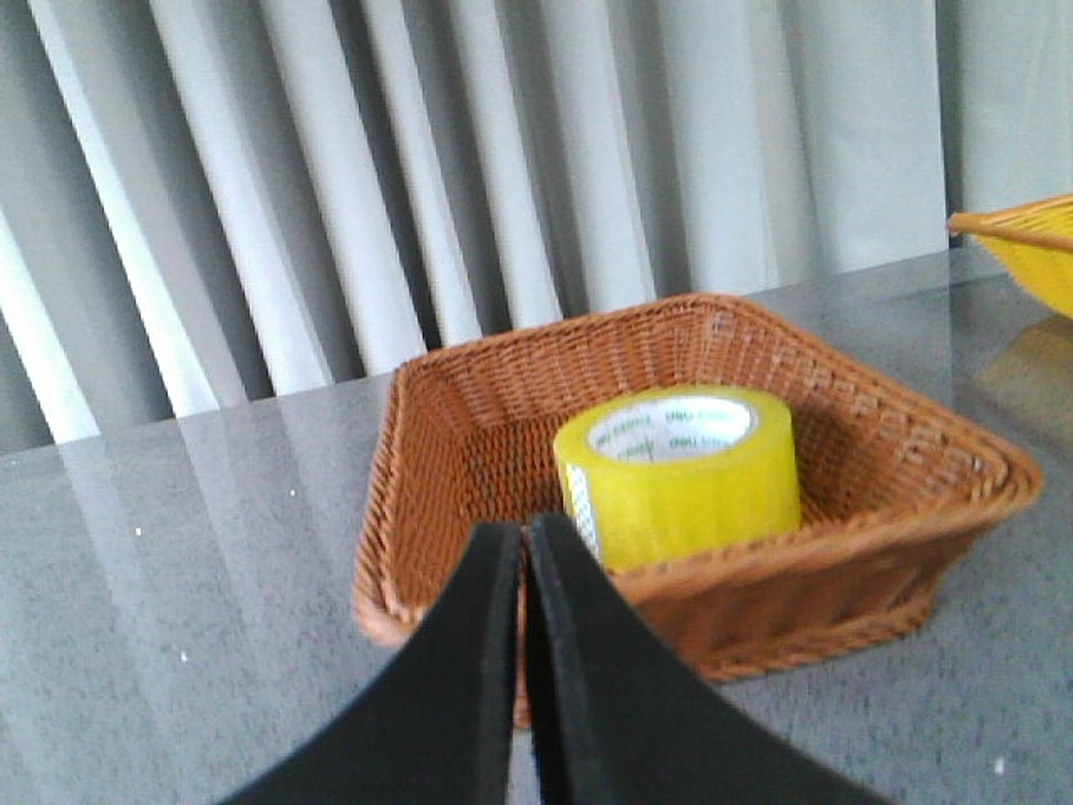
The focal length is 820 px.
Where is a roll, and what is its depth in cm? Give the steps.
Location: (679, 470)
Opposite edges: (563, 497), (791, 443)
Size in the image = √((791 - 563)² + (497 - 443)²) = 234 px
True size ≈ 10.4 cm
Depth = focal length · true size / size in the image = 820 · 10.4 / 234 = 36.4 cm
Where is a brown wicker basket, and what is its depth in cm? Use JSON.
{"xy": [907, 482], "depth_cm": 34.3}
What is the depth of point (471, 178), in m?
0.77
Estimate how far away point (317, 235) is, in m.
0.78
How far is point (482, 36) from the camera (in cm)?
71.1
